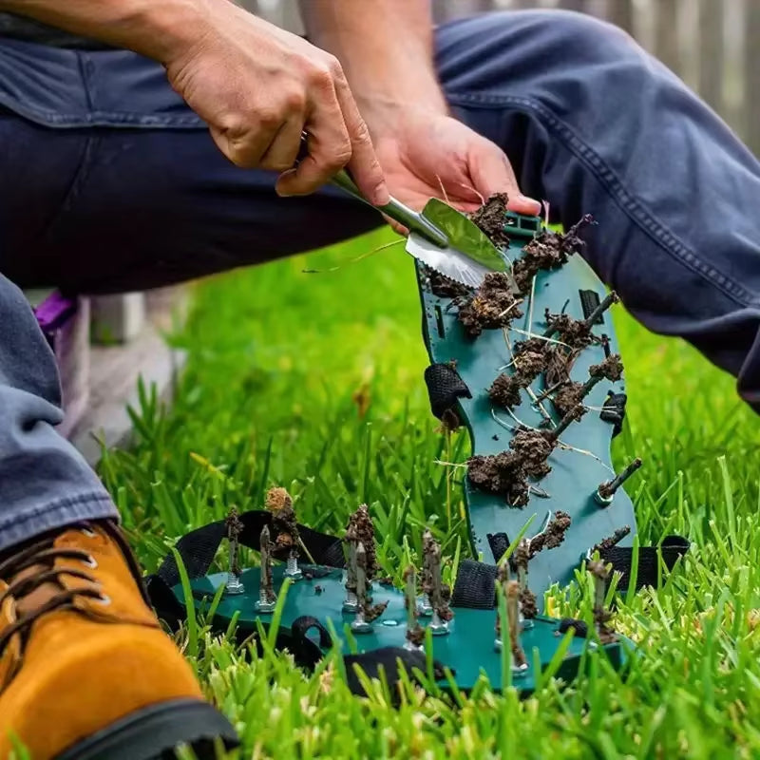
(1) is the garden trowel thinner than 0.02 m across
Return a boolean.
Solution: False
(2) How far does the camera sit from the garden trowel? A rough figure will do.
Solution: Approx. 1.3 m
